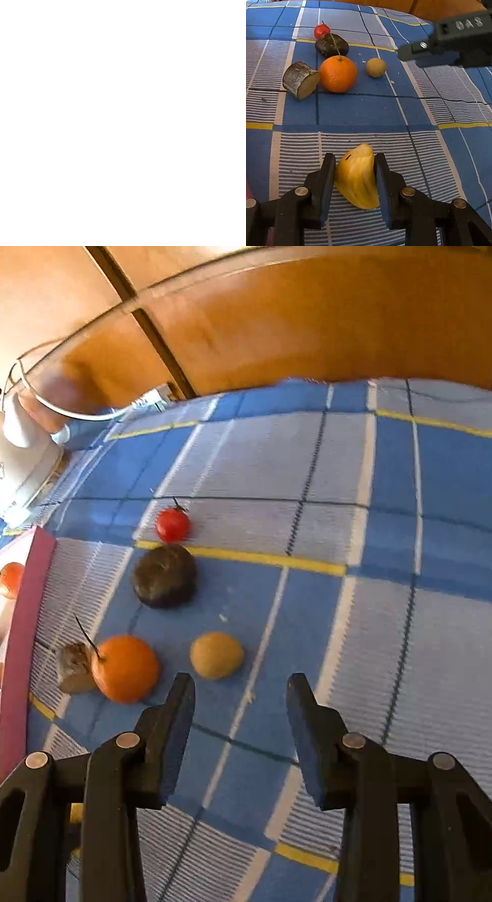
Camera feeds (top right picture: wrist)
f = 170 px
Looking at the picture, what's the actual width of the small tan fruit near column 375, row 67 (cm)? About 3 cm
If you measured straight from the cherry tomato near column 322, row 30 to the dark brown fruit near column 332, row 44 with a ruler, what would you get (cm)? About 5 cm
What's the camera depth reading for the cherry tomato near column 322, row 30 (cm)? About 24 cm
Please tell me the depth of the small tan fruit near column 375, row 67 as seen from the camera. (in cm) About 21 cm
